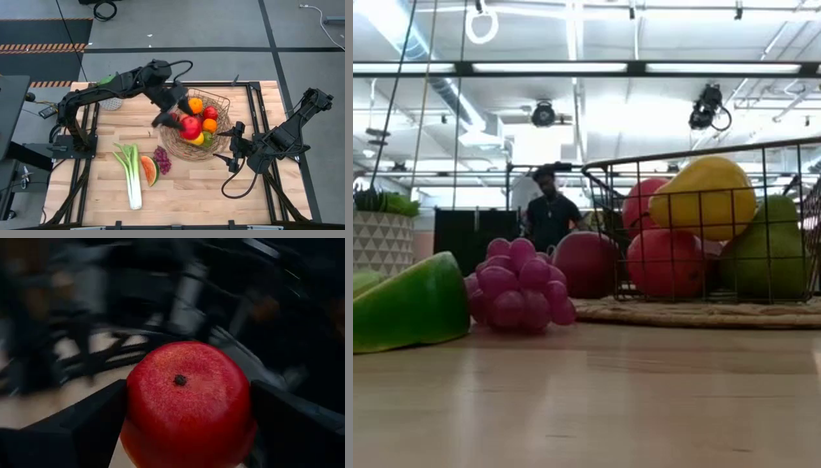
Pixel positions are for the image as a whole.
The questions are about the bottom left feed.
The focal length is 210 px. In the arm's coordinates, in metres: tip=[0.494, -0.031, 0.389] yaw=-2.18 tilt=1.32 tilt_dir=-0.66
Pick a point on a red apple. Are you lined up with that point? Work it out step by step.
Red apple: at (187, 405)
Where the gripper would land if lowered straight down: (192, 390)
Gap right in the image ≈ -0.005 m
Gap up in the image ≈ -0.019 m
Image right, in the arm's axes = (cos(yaw), sin(yaw)) = (cos(-2.18), sin(-2.18)) = (-0.572, -0.820)
Image up, in the arm's axes = (-sin(yaw), cos(yaw)) = (0.820, -0.572)
Move = gap right × image right + gap up × image up = -0.005 × (-0.572, -0.820) + (-0.019) × (0.820, -0.572) = (-0.013, 0.015) m
New position = tip + move = (0.494, -0.031) + (-0.013, 0.015) = (0.481, -0.016) m
Length of the move = √((-0.013)² + 0.015²) = 0.01985 m
Lined up (within 0.02 m)? 0.01985 < 0.02, so yes
